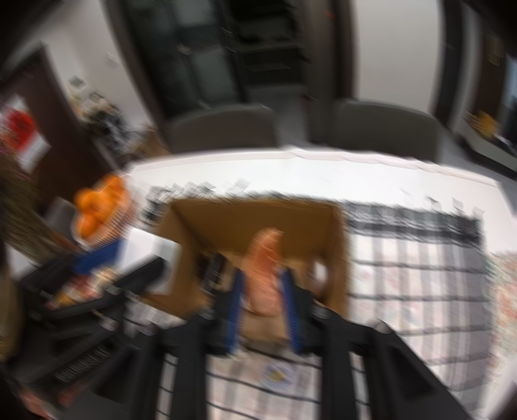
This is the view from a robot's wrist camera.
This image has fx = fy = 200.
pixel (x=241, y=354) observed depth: 10 in
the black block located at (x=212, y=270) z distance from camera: 12 in
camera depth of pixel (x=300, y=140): 69 in
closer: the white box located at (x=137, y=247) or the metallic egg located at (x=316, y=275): the white box
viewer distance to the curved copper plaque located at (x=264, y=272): 5 in
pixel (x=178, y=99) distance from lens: 55 in
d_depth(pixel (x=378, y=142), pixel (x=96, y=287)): 4 in
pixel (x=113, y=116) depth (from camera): 50 in
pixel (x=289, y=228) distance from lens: 10 in
